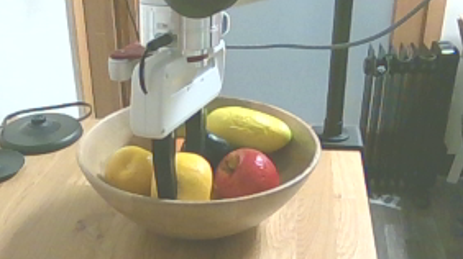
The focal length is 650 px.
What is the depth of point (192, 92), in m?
0.714
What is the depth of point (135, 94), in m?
0.642
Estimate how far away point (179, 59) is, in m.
0.665
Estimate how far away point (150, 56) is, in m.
0.631
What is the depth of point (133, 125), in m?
0.653
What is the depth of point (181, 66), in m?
0.671
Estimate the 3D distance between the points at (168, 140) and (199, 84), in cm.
8.7
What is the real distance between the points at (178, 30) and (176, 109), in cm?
8.0
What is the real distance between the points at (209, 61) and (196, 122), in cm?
7.3
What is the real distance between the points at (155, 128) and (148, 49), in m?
0.077
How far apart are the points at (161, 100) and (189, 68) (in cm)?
8.5
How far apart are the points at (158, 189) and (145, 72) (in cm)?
15.4
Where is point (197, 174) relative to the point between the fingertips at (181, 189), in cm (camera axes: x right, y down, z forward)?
2.2, -1.8, 2.9
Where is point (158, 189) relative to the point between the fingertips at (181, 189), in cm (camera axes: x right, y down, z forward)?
-2.8, -0.1, -4.6
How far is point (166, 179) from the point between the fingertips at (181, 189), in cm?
6.2
